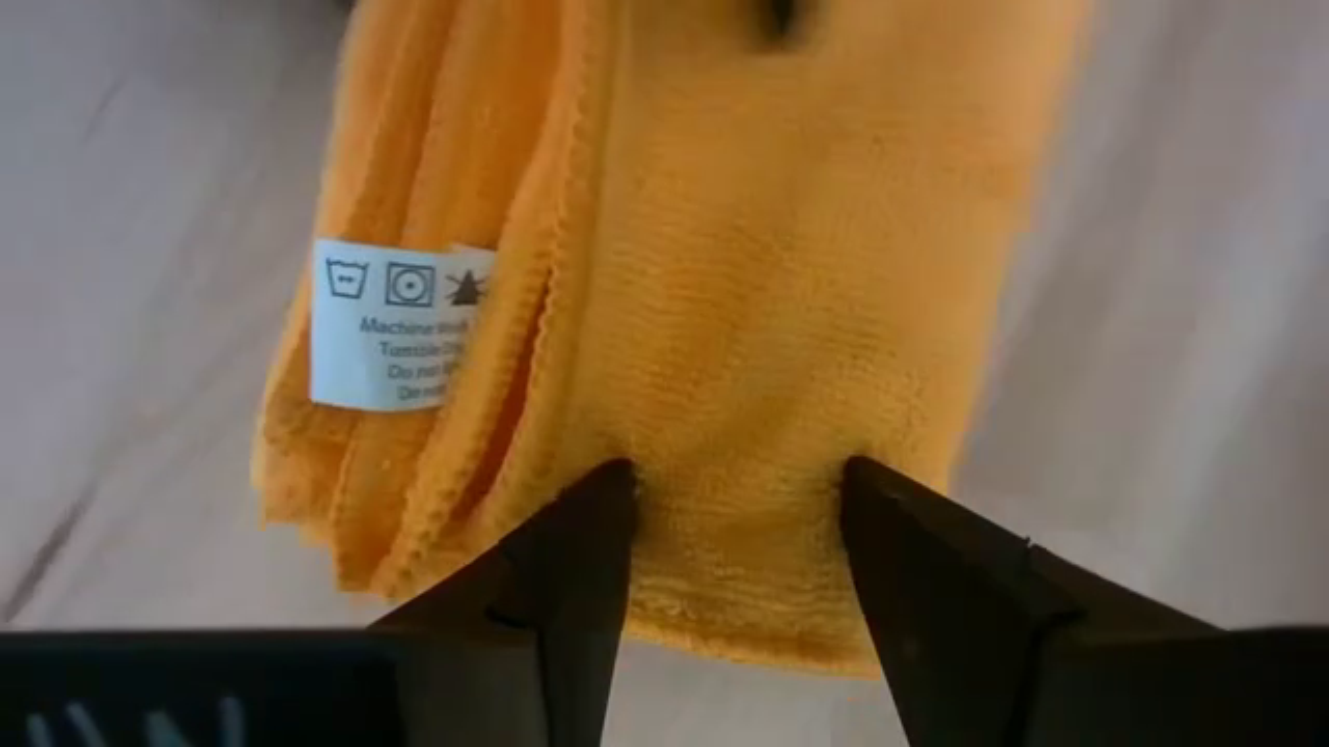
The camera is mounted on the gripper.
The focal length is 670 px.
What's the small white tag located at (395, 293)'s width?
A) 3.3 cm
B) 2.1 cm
B)

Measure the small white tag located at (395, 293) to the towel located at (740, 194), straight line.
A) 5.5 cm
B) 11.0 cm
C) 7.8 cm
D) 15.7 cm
A)

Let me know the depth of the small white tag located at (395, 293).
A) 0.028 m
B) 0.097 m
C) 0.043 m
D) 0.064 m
B)

